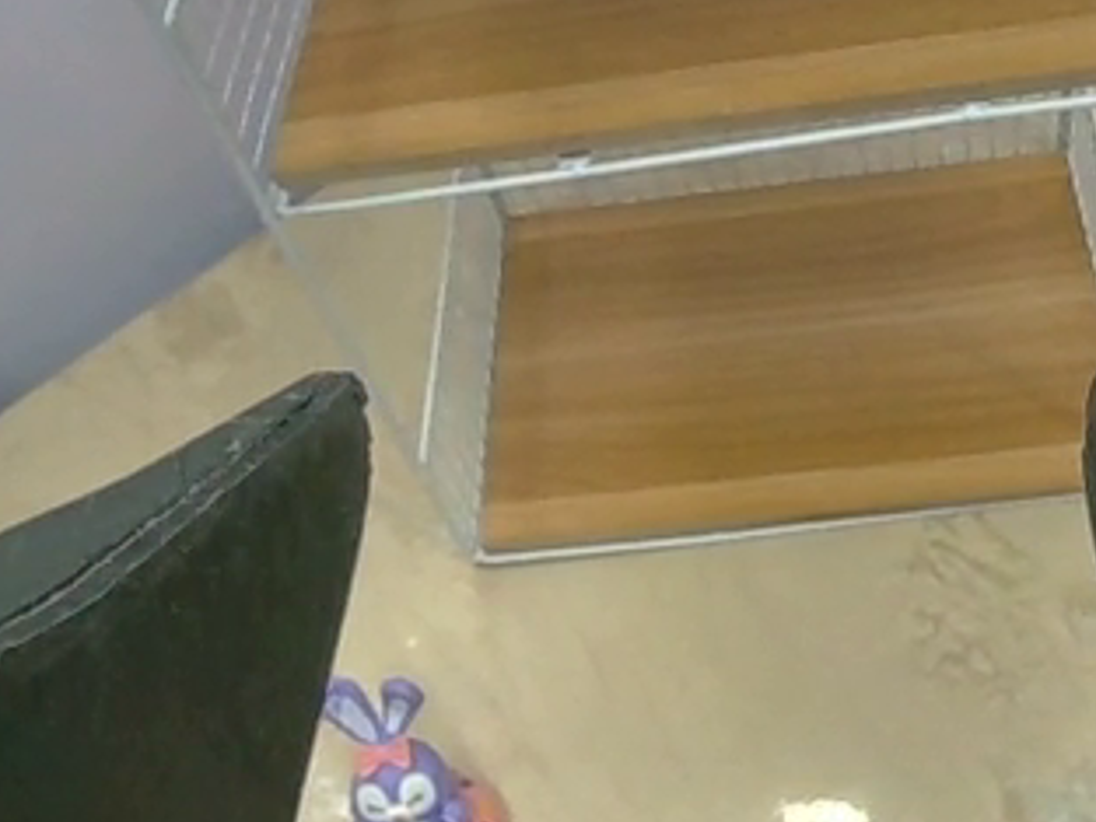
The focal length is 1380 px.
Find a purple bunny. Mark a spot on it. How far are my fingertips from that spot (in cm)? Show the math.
Where the fingertips would meet: pixel (718, 400), depth ≈ 14.9 cm
Purple bunny: pixel (411, 809), depth ≈ 51.2 cm
Ahead = object depth - fingertip depth = 51.2 - 14.9 = 36.3 cm
Right of the fingertips ≈ -11.8 cm
Down from the fingertips ≈ 19.7 cm
Straight-line distance = √(ahead² + right² + down²) = √(36.3² + (-11.8)² + 19.7²) = 43.0 cm
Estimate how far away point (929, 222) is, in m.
0.685
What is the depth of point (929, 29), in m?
0.426
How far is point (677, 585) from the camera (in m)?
0.596
